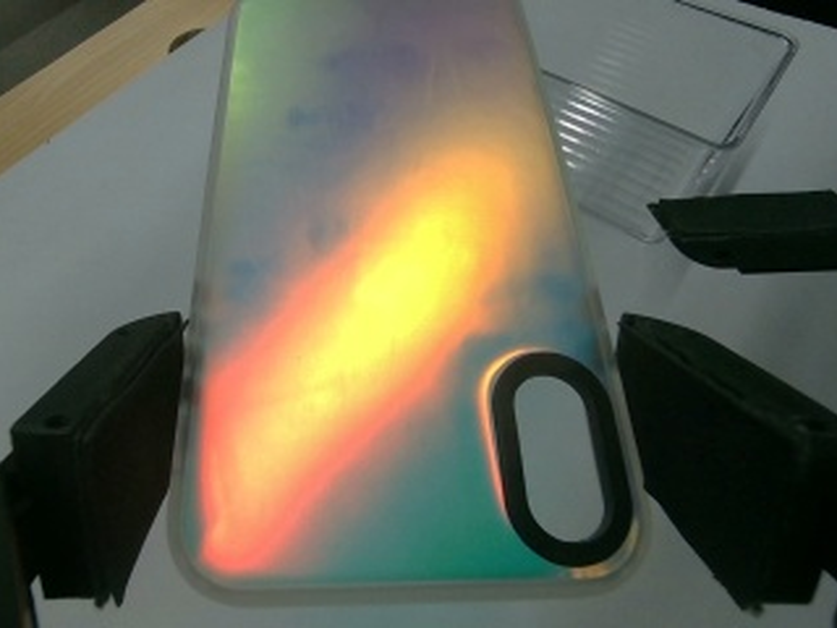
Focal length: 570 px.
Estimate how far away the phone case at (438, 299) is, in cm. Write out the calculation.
Real size ≈ 6.3 cm
Opposite edges: (194, 299), (595, 299)
Size in pixels = 595 − 194 = 401 px
Distance from the camera = focal length × real size ÷ size in pixels = 570 × 6.3 ÷ 401 = 9.0 cm
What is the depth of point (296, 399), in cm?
8.3
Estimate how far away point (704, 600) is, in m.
0.227
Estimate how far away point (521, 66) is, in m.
0.116
